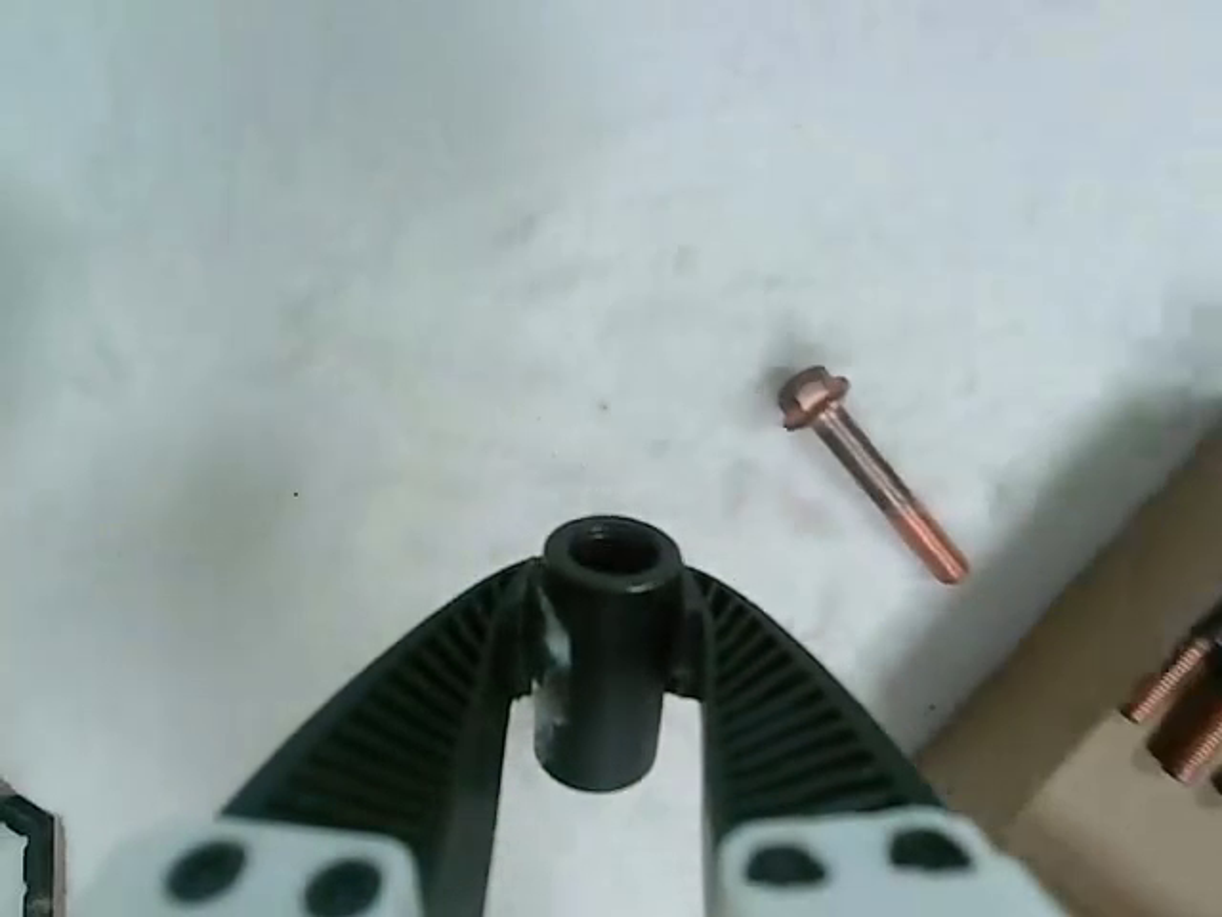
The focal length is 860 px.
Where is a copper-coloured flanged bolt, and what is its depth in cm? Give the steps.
Pixel: (869, 476)
Edges: (789, 378), (950, 537)
Span in the image = sqrt((950 - 789)^2 + (537 - 378)^2) = 226 px
True span ≈ 6.4 cm
Distance from the camera = focal length * true span / span in the image = 860 * 6.4 / 226 = 24.4 cm
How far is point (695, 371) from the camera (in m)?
0.235
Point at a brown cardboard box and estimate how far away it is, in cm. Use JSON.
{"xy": [1070, 698], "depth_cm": 21.4}
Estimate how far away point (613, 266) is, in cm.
23.0
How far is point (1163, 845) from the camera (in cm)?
25.9
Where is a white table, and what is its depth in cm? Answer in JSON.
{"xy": [289, 230], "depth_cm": 22.9}
